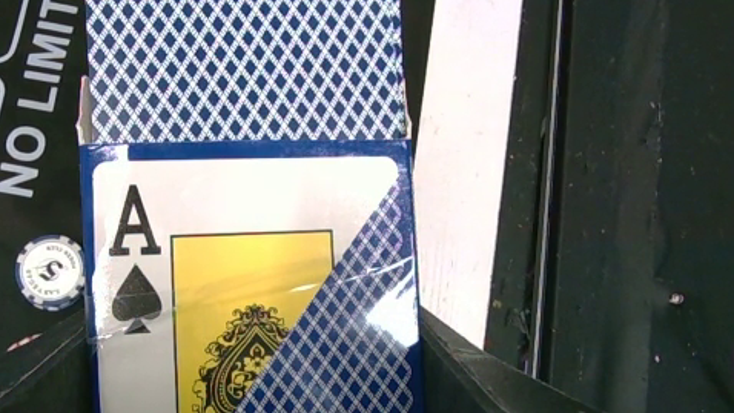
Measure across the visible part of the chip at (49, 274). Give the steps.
Actual size ≈ 4.2 cm
Edge pixels: (49, 235), (49, 310)
Size in pixels = 310 − 235 = 75 px
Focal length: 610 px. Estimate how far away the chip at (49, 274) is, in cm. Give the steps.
Depth = focal length × actual size / size in pixels = 610 × 4.2 / 75 = 34.2 cm
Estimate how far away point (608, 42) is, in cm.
40.1
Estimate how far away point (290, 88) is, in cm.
12.2
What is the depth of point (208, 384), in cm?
11.3
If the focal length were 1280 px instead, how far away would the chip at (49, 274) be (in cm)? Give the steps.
Depth = focal length × actual size / size in pixels = 1280 × 4.2 / 75 = 71.7 cm
